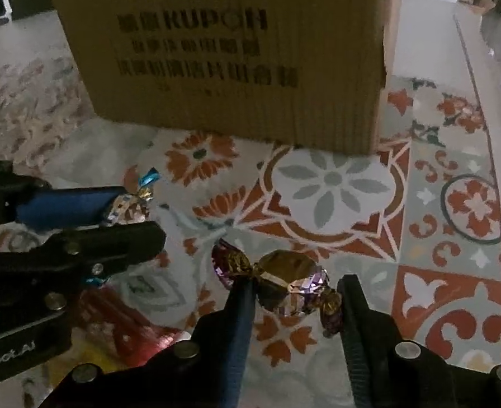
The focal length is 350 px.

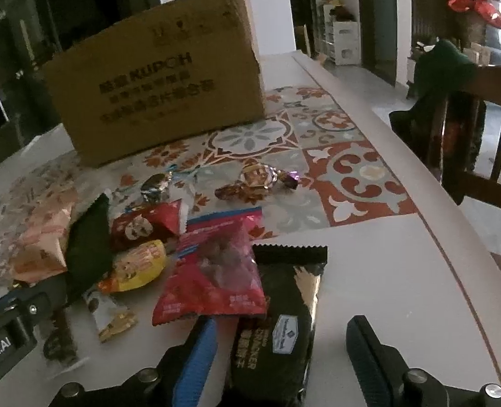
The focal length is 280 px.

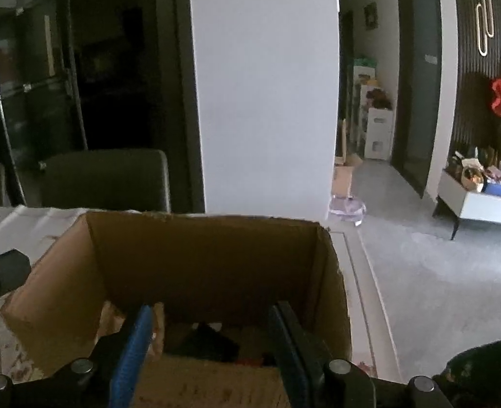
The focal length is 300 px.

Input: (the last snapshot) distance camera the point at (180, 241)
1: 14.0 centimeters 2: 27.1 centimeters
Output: 2: 27.1 centimeters
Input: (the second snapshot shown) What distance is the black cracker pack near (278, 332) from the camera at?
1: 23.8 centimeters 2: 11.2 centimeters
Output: 2: 11.2 centimeters
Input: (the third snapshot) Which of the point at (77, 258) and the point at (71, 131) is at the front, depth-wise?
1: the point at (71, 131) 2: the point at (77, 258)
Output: 2: the point at (77, 258)
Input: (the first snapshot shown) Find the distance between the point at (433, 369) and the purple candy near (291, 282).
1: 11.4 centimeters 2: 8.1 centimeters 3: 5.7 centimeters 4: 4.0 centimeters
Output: 3: 5.7 centimeters
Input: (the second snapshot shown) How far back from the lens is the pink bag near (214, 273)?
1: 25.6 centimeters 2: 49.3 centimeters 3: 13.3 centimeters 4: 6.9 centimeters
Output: 3: 13.3 centimeters
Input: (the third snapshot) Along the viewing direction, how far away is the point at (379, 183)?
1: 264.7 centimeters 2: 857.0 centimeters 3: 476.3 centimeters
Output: 1: 264.7 centimeters
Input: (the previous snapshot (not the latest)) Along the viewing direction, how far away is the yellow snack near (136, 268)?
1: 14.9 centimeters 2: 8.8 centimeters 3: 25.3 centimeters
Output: 1: 14.9 centimeters
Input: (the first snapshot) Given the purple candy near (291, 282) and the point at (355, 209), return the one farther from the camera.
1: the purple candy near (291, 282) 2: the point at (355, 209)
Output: 2: the point at (355, 209)
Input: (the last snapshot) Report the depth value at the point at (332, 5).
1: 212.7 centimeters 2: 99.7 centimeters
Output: 2: 99.7 centimeters
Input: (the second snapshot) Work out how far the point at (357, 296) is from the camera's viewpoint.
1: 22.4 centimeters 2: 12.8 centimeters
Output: 2: 12.8 centimeters
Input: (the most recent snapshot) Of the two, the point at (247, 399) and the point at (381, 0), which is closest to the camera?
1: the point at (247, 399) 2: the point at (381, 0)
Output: 1: the point at (247, 399)
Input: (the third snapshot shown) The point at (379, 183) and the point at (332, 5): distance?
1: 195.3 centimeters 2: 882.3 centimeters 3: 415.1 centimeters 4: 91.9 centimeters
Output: 1: 195.3 centimeters
